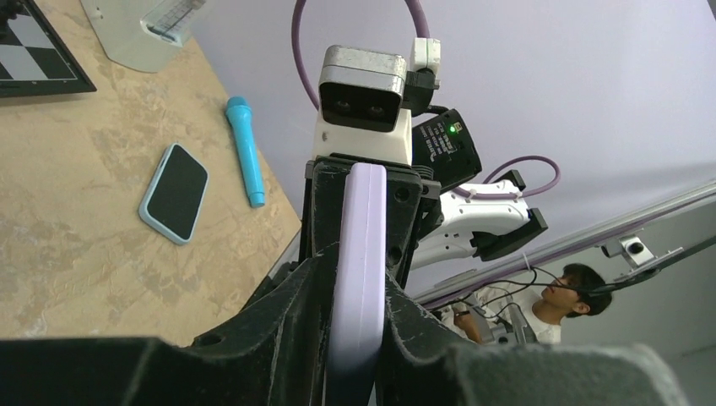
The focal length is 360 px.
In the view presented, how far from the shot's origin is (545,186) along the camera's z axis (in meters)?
0.76

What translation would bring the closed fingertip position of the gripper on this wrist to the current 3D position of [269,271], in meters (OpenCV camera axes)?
(-0.157, 0.091, 0.491)

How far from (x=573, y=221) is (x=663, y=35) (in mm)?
393

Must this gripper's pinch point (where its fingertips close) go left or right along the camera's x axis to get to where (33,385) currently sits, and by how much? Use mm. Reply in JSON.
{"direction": "left", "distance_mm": 20}

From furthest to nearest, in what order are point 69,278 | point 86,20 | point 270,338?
point 86,20 > point 69,278 > point 270,338

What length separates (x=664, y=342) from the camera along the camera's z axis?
8.342 feet

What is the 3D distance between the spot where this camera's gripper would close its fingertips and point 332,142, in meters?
0.10

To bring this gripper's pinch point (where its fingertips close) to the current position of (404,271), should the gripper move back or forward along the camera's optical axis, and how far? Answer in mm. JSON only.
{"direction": "forward", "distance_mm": 74}

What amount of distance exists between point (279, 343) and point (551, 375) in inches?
2.38

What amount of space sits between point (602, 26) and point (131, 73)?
0.83 m

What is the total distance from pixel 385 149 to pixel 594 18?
0.71 metres

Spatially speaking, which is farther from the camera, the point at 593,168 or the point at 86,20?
the point at 593,168

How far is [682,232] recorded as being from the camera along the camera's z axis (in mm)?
2081

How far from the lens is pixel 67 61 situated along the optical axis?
405 mm

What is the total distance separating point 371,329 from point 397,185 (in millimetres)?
115

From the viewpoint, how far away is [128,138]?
46.9 centimetres

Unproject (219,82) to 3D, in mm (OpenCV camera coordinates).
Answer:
(-304, -260, 760)

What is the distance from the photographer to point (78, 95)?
42.4 cm

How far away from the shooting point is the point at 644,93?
718mm

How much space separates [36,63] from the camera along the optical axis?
0.37 metres

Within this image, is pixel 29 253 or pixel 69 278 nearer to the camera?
pixel 29 253

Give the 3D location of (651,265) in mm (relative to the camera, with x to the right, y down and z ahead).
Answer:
(552, 113, 688)

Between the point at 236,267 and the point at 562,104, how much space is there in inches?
27.52

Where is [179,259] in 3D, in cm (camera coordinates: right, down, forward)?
(-23.6, 6.8, 46.2)

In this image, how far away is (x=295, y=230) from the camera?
31.56 inches

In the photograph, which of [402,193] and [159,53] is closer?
[402,193]

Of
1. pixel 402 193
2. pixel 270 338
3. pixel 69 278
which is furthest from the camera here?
pixel 69 278
